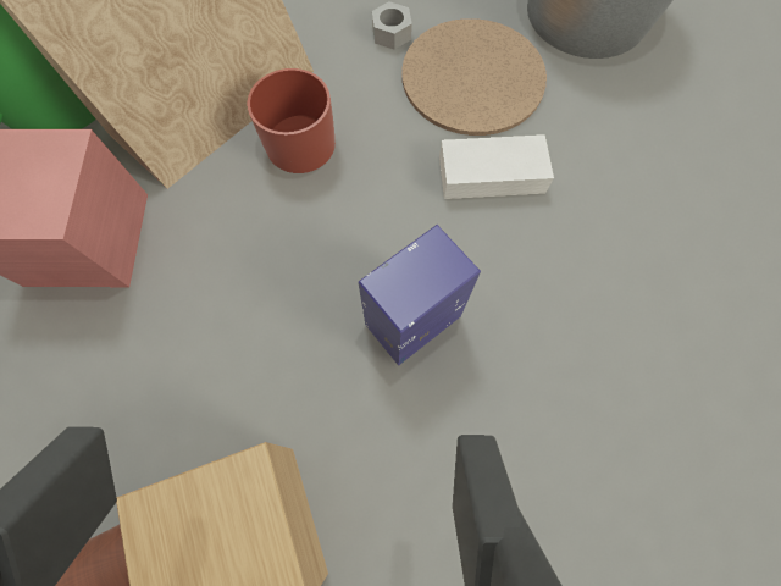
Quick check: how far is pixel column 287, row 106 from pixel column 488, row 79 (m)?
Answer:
approximately 0.134 m
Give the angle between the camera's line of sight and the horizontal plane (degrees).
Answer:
approximately 70 deg
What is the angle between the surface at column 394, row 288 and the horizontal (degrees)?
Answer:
approximately 0 deg
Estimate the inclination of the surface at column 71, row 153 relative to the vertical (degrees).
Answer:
approximately 90 deg
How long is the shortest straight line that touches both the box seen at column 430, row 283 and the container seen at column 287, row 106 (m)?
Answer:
approximately 0.098 m
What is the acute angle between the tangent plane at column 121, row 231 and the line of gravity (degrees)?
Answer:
approximately 0 deg
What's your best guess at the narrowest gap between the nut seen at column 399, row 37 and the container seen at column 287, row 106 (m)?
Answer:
approximately 0.073 m
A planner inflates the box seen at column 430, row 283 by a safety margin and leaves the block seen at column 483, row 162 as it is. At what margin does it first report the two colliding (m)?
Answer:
approximately 0.054 m
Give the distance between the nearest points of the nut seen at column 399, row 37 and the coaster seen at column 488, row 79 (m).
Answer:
approximately 0.005 m
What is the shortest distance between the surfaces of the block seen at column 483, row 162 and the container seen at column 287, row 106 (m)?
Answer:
approximately 0.066 m
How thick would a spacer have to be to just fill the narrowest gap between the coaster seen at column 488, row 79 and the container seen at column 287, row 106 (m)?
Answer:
approximately 0.055 m
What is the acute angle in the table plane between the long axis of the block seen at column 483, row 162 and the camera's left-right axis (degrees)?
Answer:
approximately 4 deg
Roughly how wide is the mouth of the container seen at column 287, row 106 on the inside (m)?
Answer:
approximately 0.044 m
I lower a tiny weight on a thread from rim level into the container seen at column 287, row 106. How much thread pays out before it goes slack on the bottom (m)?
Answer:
approximately 0.037 m
